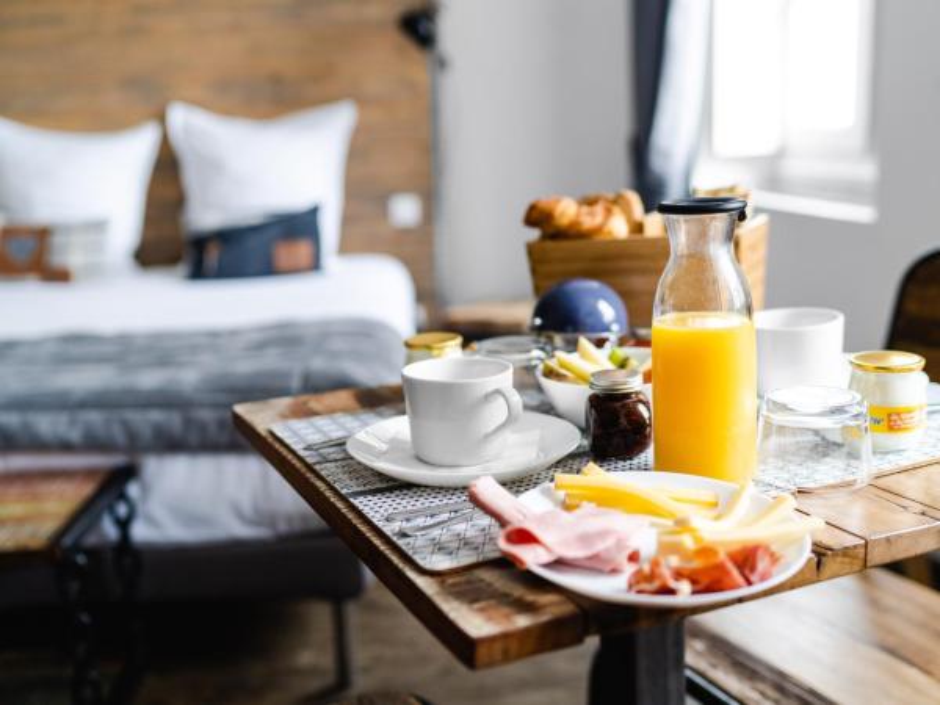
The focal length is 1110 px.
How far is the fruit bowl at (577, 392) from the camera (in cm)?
115.5
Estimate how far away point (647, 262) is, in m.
1.50
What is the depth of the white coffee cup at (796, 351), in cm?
112.5
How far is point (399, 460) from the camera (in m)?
1.05
